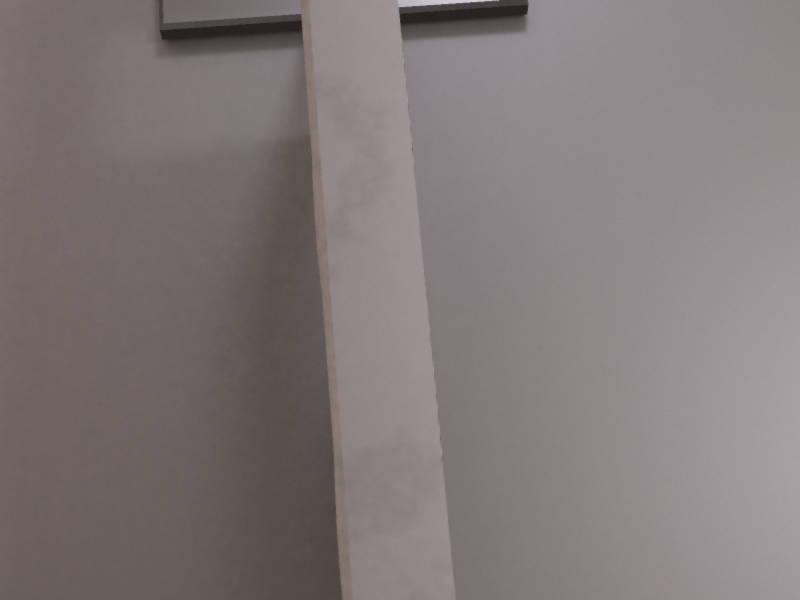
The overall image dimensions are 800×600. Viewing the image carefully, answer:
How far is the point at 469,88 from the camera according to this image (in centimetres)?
71.8

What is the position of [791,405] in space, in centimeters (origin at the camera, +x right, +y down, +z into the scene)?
(15.7, 4.2, 66.4)

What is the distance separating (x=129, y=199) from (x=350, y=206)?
0.715 feet

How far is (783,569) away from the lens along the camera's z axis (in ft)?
2.098

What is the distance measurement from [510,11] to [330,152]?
0.789 ft

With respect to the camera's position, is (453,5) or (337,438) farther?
(453,5)

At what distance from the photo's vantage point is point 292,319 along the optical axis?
67.7 cm

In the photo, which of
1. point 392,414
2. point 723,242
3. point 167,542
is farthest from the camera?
point 723,242

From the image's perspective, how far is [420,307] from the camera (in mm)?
491

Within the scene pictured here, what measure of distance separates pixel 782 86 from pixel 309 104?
0.800ft

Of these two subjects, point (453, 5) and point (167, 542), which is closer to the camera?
point (167, 542)

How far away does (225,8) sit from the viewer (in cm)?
71.8

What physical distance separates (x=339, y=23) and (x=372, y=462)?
14.5cm

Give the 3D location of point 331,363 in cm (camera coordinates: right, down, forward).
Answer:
(-2.1, 2.0, 52.0)

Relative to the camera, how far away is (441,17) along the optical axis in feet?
2.381

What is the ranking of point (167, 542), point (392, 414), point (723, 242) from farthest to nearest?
point (723, 242) → point (167, 542) → point (392, 414)

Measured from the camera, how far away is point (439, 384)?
2.188ft

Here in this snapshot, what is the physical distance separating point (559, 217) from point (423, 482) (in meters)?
0.247

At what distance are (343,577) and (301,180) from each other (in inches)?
9.31

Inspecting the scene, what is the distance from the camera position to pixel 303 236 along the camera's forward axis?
0.691 metres

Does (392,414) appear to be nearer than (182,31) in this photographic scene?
Yes

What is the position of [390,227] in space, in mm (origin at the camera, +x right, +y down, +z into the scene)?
(-3, -22, 500)

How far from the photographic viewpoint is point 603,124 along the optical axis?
711 millimetres
